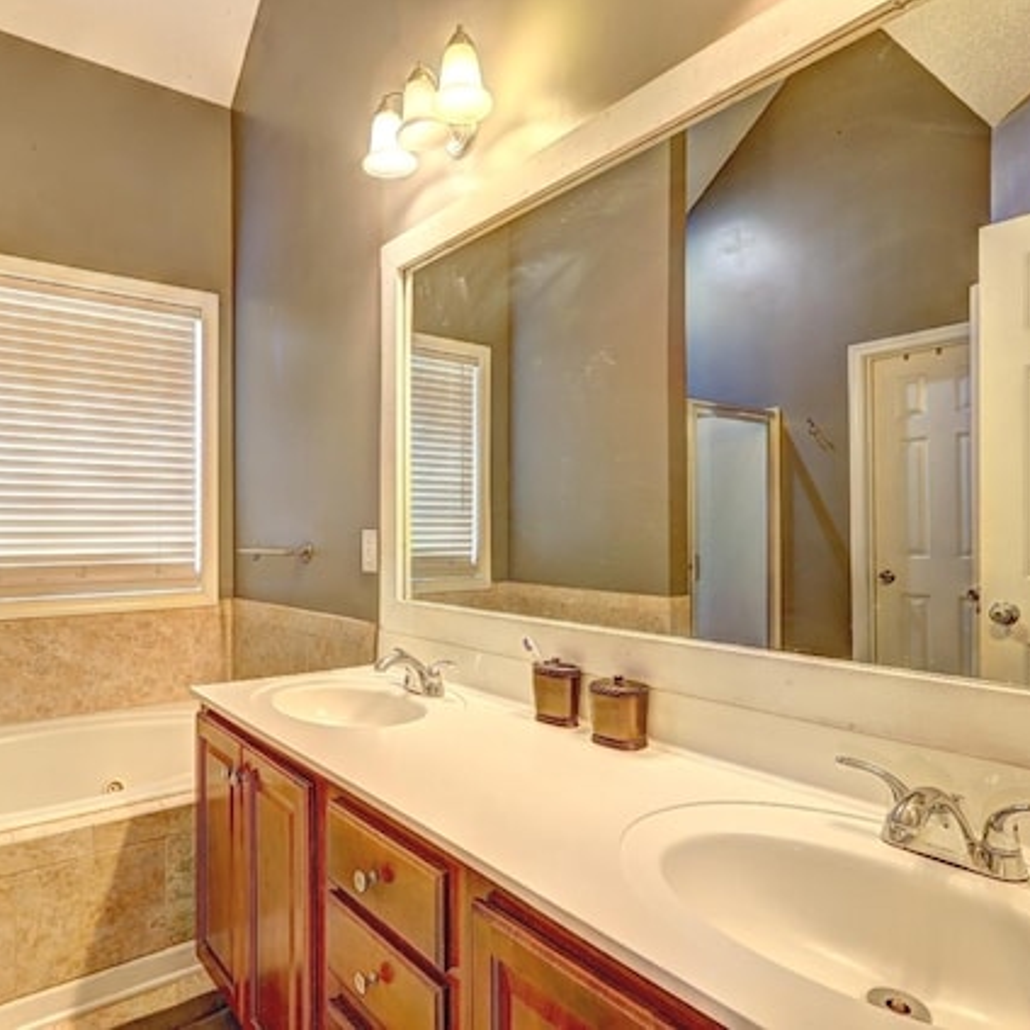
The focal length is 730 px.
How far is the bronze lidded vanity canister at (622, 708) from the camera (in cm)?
129.2
